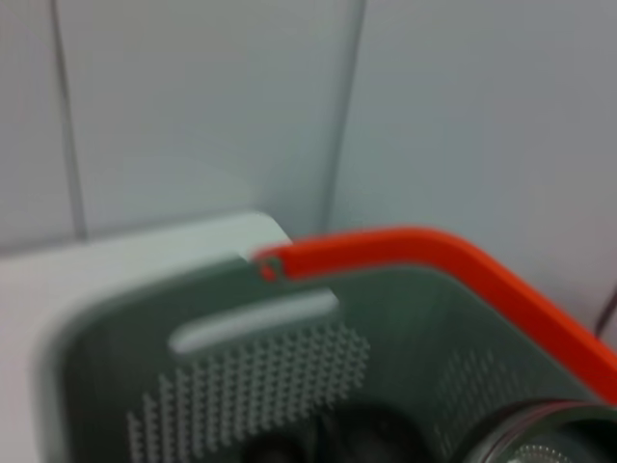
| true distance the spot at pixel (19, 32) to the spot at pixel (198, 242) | 26.2 cm. |
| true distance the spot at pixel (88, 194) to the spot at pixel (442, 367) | 41.7 cm. |
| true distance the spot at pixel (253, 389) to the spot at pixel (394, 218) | 33.8 cm. |
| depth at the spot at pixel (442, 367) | 40.3 cm. |
